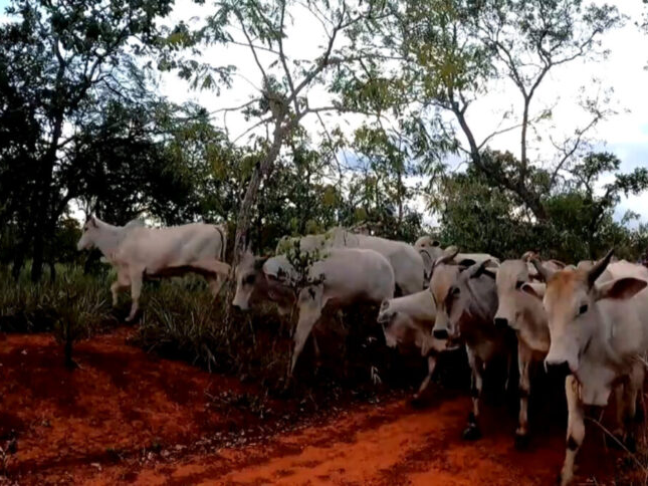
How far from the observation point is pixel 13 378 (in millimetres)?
7570

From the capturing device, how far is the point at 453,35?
18.1m

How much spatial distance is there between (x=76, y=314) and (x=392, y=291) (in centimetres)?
388

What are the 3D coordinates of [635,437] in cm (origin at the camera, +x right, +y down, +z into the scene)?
(262, 163, 629)

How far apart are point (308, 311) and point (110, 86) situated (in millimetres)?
6722

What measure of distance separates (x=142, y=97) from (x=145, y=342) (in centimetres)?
616

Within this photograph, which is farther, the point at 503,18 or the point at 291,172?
the point at 503,18

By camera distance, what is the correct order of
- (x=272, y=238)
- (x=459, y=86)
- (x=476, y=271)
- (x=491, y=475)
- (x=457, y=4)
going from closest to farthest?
(x=491, y=475) → (x=476, y=271) → (x=459, y=86) → (x=272, y=238) → (x=457, y=4)

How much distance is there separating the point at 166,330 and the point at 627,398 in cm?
520

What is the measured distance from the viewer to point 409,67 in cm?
957

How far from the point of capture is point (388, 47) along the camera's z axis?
9764mm

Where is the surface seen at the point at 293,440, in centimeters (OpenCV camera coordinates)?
(-29, 191, 737)

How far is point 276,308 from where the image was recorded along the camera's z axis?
1062 cm

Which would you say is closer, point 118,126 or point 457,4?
point 118,126

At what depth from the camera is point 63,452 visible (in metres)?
6.58

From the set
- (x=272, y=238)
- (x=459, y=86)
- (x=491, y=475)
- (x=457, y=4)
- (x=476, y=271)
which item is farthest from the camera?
(x=457, y=4)

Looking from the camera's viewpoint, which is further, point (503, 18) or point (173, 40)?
point (503, 18)

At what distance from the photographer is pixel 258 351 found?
912 centimetres

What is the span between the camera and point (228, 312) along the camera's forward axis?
30.7ft

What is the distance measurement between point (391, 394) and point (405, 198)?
8.43ft

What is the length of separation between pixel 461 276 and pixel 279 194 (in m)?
3.89

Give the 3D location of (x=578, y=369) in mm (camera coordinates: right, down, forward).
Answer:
(1927, 956, 5692)

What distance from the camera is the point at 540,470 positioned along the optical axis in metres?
6.21
